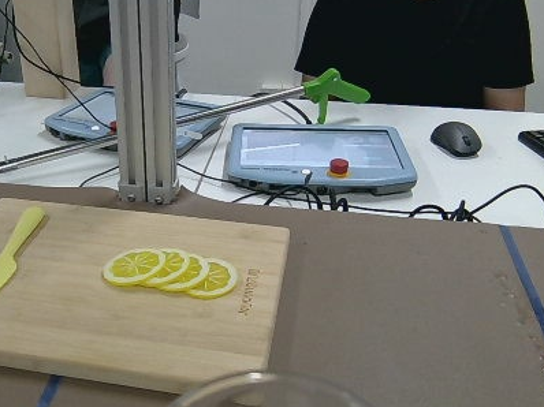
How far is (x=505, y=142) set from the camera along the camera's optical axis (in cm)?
123.6

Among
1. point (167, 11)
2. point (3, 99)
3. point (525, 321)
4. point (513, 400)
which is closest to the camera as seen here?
point (513, 400)

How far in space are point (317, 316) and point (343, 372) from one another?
0.230 ft

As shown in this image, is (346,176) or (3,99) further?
(3,99)

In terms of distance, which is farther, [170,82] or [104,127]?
[104,127]

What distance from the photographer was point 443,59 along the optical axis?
143.1 cm

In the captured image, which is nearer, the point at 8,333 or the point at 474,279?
the point at 8,333

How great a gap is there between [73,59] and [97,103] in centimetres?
18.8

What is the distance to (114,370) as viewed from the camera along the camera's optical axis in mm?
474

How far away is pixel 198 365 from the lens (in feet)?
1.580

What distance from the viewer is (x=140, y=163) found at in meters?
0.701

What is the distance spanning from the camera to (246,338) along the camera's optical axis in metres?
0.514

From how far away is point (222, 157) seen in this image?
1.108 meters

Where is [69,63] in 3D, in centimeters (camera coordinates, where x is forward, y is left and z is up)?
(135.9, 44.7, 31.0)

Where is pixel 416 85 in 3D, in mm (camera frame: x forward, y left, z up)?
(1457, -323, 267)

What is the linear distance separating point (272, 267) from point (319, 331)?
83 mm

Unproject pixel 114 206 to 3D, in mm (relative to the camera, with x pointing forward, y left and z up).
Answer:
(708, 180, -4)

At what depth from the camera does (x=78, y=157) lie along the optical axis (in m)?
1.063

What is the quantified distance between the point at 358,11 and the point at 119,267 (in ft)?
3.407

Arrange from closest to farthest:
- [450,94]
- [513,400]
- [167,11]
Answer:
[513,400], [167,11], [450,94]

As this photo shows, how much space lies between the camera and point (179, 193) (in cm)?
74.0

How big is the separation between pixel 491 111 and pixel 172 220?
3.086 feet

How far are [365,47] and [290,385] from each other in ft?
3.593
